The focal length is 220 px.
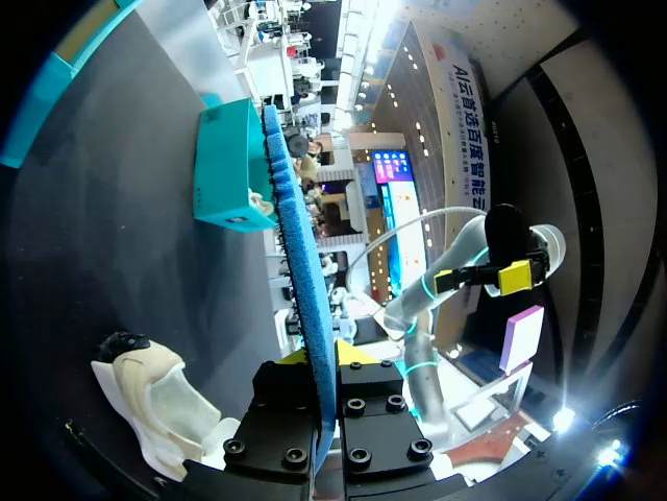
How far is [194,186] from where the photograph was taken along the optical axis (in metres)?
0.414

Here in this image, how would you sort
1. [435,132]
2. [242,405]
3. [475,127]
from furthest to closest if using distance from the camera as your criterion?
1. [435,132]
2. [475,127]
3. [242,405]

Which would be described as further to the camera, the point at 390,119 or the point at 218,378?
the point at 390,119

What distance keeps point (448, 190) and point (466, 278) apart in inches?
236.99

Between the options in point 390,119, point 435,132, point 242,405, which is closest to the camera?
point 242,405

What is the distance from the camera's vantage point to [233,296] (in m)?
0.608

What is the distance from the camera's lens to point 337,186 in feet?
22.618

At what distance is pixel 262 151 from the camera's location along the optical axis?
0.740 meters

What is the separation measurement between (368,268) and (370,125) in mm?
5055

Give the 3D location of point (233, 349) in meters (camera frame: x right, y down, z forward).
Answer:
(-0.271, 0.260, 0.533)

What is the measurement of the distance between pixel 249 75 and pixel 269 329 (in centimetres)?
145.0

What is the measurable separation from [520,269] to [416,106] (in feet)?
24.993

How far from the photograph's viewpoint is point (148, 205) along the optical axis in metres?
0.261

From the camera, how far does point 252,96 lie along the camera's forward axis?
3.778 ft

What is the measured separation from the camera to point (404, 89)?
546.4 centimetres

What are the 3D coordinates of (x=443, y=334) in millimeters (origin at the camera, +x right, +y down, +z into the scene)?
(3338, 2346, 5678)

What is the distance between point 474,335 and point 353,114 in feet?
26.727

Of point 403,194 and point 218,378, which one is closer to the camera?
point 218,378

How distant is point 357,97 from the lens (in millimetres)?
6067

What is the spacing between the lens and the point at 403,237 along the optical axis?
6907 millimetres

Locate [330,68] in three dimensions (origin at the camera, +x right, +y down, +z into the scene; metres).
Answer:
(-0.014, -5.365, 4.640)

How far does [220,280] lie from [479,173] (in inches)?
262.80
